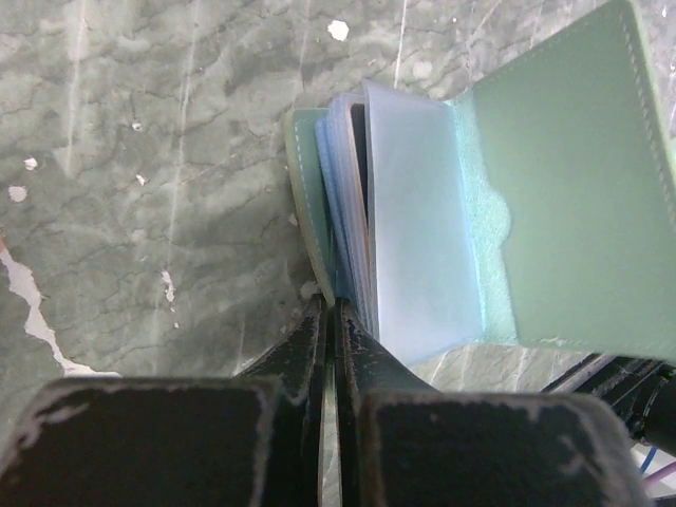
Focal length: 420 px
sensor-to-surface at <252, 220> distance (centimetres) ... 14
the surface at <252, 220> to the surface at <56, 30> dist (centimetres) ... 7
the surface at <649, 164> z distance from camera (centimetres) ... 11
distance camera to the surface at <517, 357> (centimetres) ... 25
